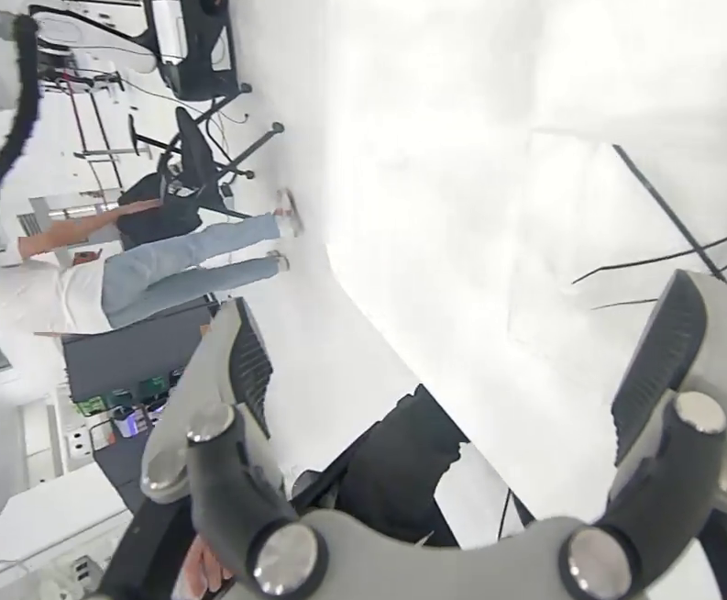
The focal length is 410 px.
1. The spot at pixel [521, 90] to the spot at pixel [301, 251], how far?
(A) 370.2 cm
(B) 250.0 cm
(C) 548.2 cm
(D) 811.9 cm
B
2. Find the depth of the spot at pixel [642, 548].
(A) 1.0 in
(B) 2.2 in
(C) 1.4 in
B
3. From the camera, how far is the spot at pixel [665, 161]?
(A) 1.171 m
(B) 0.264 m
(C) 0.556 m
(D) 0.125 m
D
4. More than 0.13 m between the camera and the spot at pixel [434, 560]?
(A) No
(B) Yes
A
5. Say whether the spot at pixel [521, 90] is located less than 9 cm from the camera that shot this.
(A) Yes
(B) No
B
